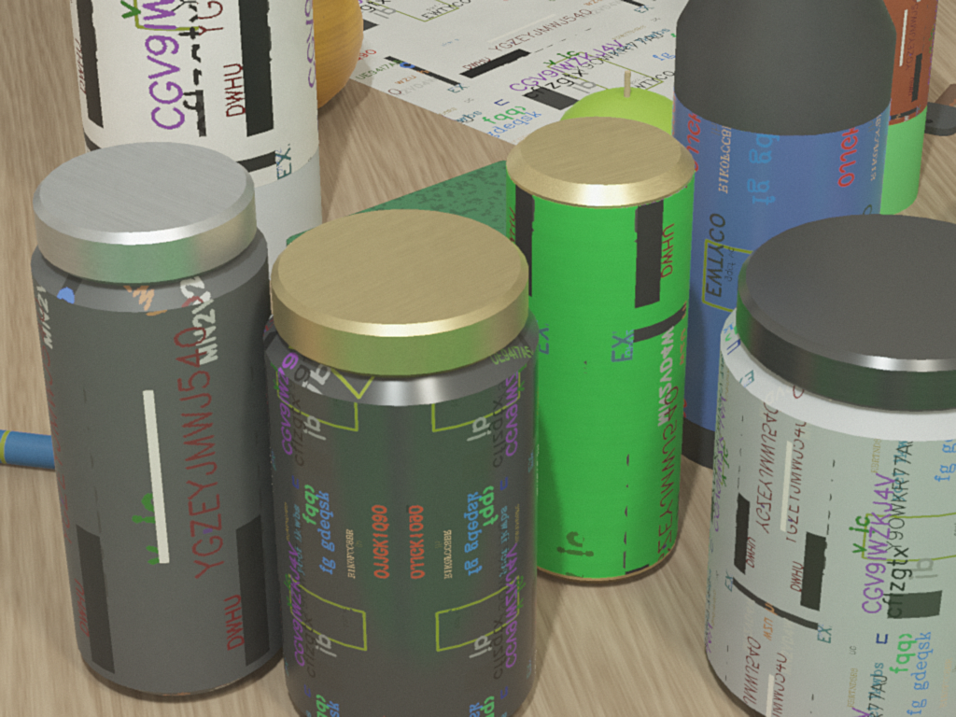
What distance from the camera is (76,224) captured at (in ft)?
1.843

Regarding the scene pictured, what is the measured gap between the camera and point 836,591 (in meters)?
0.583

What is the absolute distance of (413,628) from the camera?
1.919 feet

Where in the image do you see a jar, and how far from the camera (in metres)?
(160,412), 0.579 metres

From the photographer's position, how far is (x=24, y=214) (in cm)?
89.2

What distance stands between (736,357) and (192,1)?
28.2 centimetres

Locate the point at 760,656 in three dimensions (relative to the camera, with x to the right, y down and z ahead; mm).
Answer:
(77, 81, 609)

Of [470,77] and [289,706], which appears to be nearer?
[289,706]

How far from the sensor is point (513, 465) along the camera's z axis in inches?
22.67

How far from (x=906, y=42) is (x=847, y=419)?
32.6 centimetres

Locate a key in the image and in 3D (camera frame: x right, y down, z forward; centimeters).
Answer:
(942, 114), at (19.9, -10.4, 96.0)

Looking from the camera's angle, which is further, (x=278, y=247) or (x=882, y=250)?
(x=278, y=247)

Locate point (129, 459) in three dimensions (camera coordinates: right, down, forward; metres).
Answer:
(-0.091, 0.026, 0.587)

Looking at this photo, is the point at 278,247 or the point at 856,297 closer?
the point at 856,297

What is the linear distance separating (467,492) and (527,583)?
0.048 metres

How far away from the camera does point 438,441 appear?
0.557m

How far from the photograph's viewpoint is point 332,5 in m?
0.931

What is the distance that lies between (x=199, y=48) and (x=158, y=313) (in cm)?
24.3

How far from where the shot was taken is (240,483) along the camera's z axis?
1.975ft
